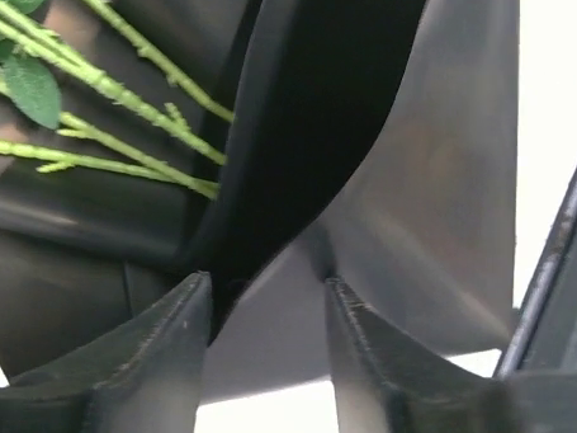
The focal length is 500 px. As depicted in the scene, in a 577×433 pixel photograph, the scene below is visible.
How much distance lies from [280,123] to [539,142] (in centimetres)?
23.9

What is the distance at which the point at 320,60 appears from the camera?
0.696ft

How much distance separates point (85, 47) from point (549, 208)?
34.2cm

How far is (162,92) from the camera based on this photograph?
0.246 meters

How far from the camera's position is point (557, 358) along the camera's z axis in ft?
1.397

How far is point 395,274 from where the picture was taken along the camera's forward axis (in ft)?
0.578

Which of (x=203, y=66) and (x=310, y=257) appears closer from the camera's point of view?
(x=310, y=257)

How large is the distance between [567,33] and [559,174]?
102 mm

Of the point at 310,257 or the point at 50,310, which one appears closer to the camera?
the point at 310,257

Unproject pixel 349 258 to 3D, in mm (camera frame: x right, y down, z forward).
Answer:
(20, 14, 160)

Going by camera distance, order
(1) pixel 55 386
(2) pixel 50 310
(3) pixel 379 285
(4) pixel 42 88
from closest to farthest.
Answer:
(1) pixel 55 386 < (3) pixel 379 285 < (4) pixel 42 88 < (2) pixel 50 310

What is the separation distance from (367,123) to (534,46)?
20.4 centimetres

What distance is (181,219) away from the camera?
9.68 inches

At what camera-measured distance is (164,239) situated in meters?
0.239

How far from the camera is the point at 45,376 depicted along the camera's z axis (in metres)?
0.075

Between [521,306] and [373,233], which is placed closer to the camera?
[373,233]

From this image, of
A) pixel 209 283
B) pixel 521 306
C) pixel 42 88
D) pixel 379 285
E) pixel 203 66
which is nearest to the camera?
pixel 209 283

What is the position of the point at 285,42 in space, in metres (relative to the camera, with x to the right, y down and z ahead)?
(-0.001, -0.074, 0.211)

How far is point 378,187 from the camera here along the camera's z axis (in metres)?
0.154

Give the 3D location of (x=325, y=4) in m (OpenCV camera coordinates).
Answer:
(0.015, -0.089, 0.209)

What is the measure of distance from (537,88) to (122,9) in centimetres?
28.3

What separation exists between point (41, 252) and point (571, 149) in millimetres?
371

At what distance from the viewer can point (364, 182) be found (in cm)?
15.0
